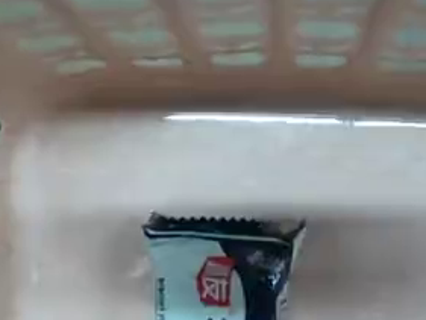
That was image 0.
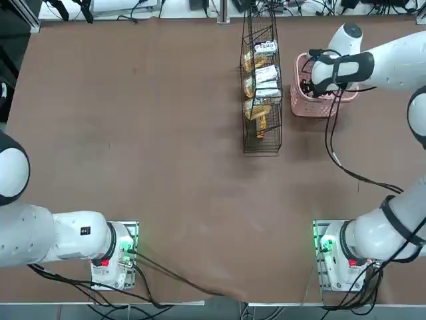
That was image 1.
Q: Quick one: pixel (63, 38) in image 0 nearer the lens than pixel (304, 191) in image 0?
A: yes
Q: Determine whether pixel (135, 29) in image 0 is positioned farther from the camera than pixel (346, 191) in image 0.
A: no
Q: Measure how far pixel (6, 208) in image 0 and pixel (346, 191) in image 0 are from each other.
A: ~0.108 metres
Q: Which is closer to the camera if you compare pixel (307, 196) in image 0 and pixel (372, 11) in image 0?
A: Pixel (372, 11) in image 0 is closest.
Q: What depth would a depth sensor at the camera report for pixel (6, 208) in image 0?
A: That's 0.188 metres.
